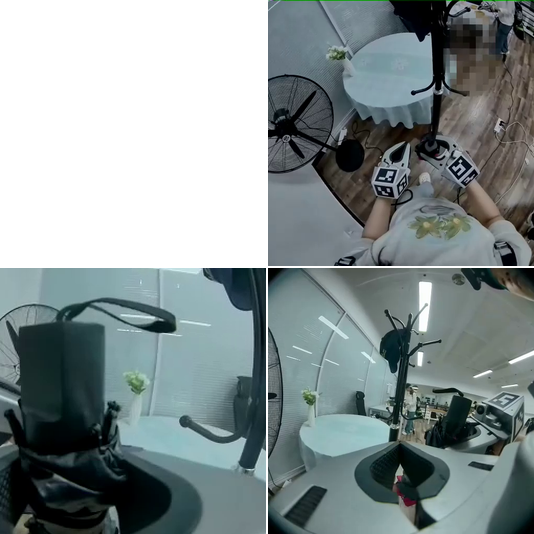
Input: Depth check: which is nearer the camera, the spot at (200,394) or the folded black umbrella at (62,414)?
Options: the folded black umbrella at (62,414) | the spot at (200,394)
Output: the folded black umbrella at (62,414)
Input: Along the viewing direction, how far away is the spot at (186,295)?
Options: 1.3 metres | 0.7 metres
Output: 1.3 metres
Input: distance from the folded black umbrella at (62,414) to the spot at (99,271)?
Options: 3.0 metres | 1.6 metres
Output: 1.6 metres
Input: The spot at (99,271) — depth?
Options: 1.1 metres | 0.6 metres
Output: 1.1 metres
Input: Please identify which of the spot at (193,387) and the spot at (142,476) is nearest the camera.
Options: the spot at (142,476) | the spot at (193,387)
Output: the spot at (142,476)
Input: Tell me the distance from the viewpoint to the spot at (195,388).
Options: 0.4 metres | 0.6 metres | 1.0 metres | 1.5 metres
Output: 1.5 metres
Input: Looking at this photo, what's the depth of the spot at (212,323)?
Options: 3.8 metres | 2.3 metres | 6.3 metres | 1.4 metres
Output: 1.4 metres
